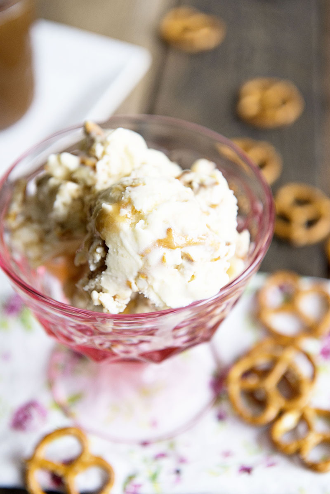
Find the depth of point (258, 399).
(a) 1612 mm
(b) 545 mm
(c) 937 mm
(d) 317 mm
=> (d) 317 mm
dist point (291, 390) to the mini pretzel located at (269, 381) (mm)? A rough figure will do.
=> 10 mm
Estimate the camera's range to the mini pretzel located at (269, 381).
(a) 123 mm
(b) 197 mm
(c) 317 mm
=> (c) 317 mm
How much distance separates the camera from point (281, 280)?
(a) 734 mm
(b) 353 mm
=> (b) 353 mm
Compute the depth of point (284, 291) in camera coordinates.
(a) 705 mm
(b) 176 mm
(c) 88 mm
(d) 352 mm
=> (d) 352 mm
